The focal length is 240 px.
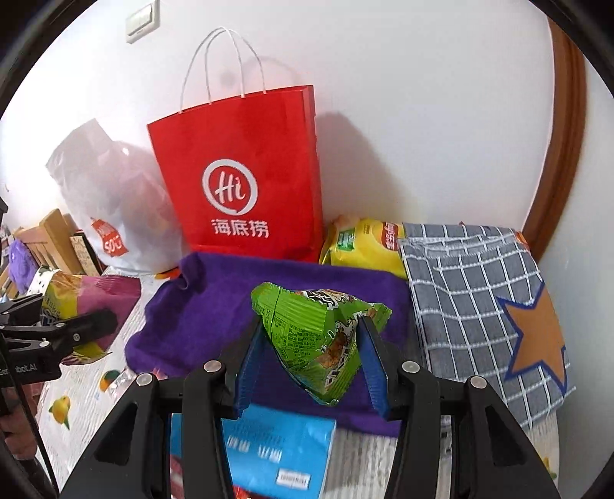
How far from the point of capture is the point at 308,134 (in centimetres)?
22.6

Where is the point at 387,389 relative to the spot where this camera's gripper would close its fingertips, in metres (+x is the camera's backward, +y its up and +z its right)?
(0.064, -0.005, 0.023)

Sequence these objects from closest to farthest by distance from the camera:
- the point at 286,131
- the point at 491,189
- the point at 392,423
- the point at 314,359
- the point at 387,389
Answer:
the point at 387,389 → the point at 314,359 → the point at 392,423 → the point at 286,131 → the point at 491,189

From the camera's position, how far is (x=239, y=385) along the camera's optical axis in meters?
0.066

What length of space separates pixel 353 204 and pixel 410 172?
0.388 ft

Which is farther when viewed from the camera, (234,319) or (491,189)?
(491,189)

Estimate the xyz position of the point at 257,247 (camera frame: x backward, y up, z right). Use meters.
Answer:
(-0.348, 0.021, -0.080)

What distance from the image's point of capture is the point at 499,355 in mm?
216

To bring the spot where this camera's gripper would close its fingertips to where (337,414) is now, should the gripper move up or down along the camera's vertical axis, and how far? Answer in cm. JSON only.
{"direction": "down", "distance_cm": 11.0}

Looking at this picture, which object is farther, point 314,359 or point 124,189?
point 124,189

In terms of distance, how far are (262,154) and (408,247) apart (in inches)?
8.91

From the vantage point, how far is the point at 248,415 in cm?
17.1

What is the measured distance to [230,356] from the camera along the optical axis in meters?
0.078

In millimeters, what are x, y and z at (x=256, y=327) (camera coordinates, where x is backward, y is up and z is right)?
(-99, -29, -24)

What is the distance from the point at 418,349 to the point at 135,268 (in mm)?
505

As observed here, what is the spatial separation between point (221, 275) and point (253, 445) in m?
0.280

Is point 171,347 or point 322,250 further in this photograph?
point 322,250

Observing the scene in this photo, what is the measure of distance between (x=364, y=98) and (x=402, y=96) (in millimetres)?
60

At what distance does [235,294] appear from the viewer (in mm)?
349

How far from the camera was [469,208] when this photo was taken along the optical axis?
0.374 metres

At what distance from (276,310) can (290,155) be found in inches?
7.59

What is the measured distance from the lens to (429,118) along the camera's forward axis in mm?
288

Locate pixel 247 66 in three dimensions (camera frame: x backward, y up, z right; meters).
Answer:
(-0.266, 0.302, -0.099)

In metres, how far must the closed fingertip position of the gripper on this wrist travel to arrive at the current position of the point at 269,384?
0.166

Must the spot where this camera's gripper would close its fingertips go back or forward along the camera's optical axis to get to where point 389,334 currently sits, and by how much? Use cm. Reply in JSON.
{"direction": "forward", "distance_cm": 12.7}

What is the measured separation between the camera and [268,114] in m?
0.211

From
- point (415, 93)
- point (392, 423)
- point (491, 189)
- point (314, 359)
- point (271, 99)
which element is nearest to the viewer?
point (314, 359)
